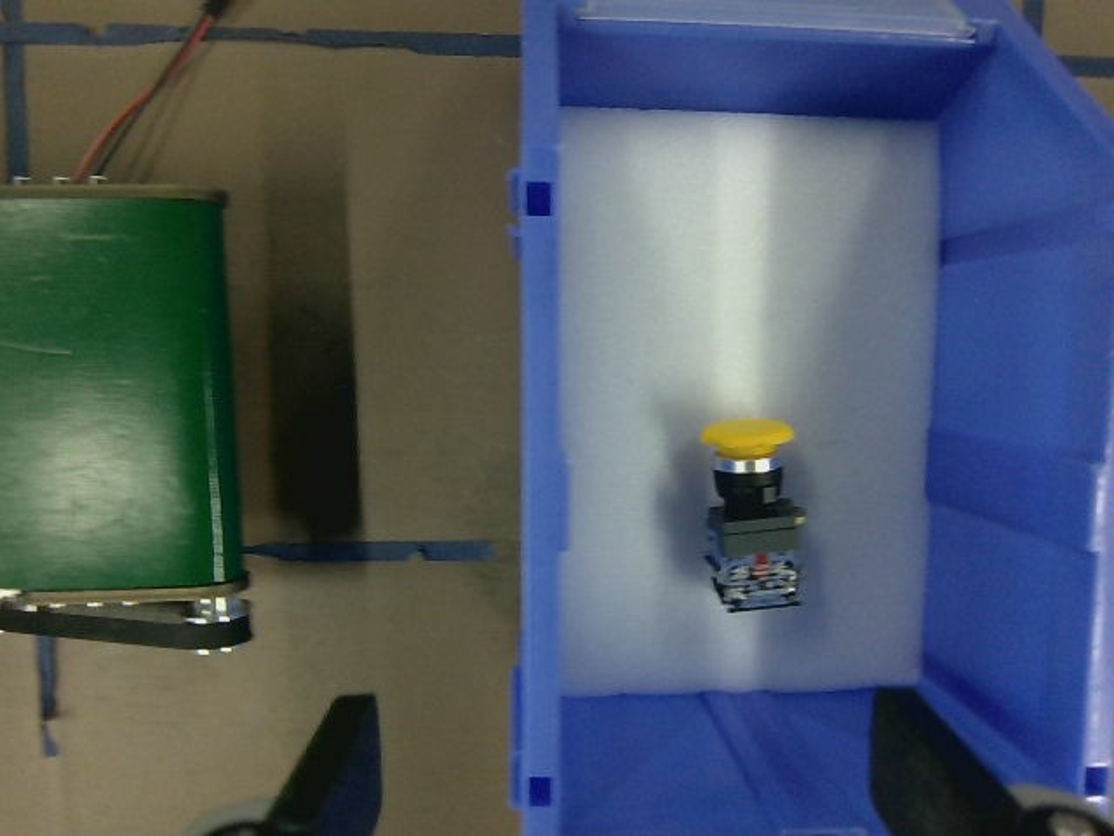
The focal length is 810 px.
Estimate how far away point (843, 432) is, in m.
0.375
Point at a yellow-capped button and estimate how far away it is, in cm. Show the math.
Location: (752, 436)
Endpoints: (702, 439), (792, 439)
Apparent size = 792 − 702 = 90 px
Physical size ≈ 3.9 cm
Distance from the camera = focal length × physical size / apparent size = 810 × 3.9 / 90 = 35.1 cm
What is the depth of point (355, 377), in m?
0.382
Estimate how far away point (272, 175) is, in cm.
37.2
